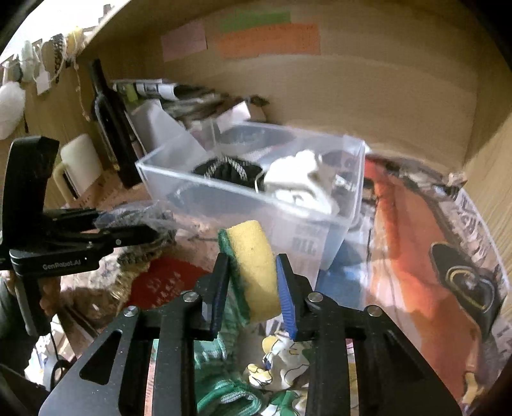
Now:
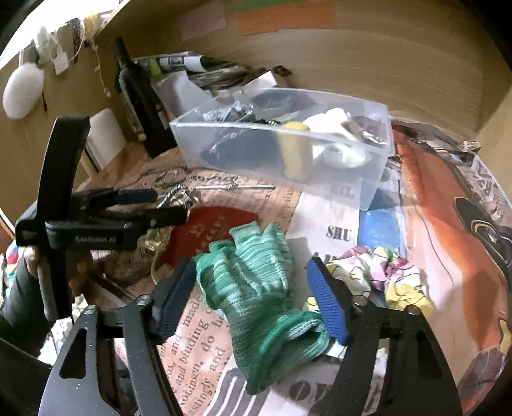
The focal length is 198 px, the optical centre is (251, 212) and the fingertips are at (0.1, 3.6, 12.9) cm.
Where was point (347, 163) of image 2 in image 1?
[312, 216]
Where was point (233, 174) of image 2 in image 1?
[196, 222]
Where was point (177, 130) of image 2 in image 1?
[143, 171]
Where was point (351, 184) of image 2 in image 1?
[315, 238]
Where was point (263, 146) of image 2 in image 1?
[222, 200]
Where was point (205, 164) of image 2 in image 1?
[172, 207]
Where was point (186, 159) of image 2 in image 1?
[153, 198]
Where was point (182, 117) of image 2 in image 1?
[148, 158]
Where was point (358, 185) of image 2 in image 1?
[323, 239]
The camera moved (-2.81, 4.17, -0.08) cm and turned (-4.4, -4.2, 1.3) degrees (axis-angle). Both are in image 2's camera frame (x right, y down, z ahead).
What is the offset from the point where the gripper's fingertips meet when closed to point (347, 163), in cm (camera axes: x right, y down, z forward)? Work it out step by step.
In image 1: (312, 216)
Lens distortion: too large to triangulate
Depth ≈ 15.1 cm
Right of the camera ≈ 8.2 cm
Down from the camera ≈ -4.2 cm
From the fingertips = (right, down, depth) - fingertips = (8.2, -4.2, 15.1) - (0.1, 3.6, 12.9) = (8.1, -7.8, 2.2) cm
Is that point where the fingertips would close? no
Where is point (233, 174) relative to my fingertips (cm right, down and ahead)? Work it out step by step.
In image 1: (196, 222)
Lens distortion: small
With the camera's turn undone = (196, 222) rotated by (4.4, 4.2, -1.3) degrees = (211, 208)
Disparity in y = 208 - 174 = 34 px
Pixels from centre = 208 - 212 = -4 px
Depth = (focal length × move down - pixels from centre × move ahead) / disparity = (198 × 4.17 - (-4) × (-0.08)) / 34 = (825.66 - 0.32) / 34 = 825.34 / 34 = 24.3 cm
Right of the camera = (x - centre x) × depth / focal length = (233 - 251) × 24.3 / 198 = -2.2 cm
Down from the camera = (y - centre y) × depth / focal length = (174 - 212) × 24.3 / 198 = -4.7 cm
From the fingertips = (right, down, depth) - fingertips = (-2.2, -4.7, 24.3) - (0.1, 3.6, 12.9) = (-2.3, -8.3, 11.4) cm
Is that point where the fingertips would close? no
